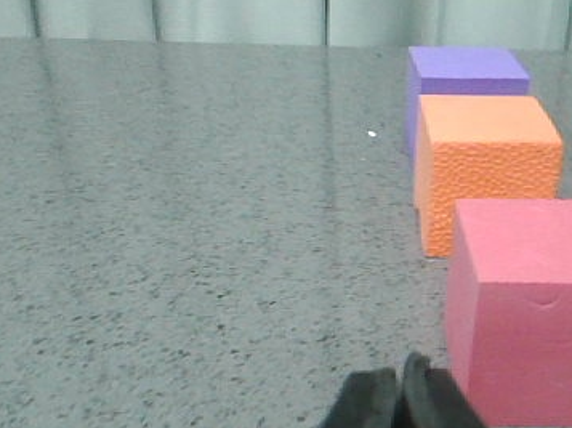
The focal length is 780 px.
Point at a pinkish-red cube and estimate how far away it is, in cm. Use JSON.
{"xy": [553, 292], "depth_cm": 24.8}
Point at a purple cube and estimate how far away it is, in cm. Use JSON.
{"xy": [439, 68], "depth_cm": 44.2}
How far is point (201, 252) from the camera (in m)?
0.371
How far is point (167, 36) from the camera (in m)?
0.674
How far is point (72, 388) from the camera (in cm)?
28.3
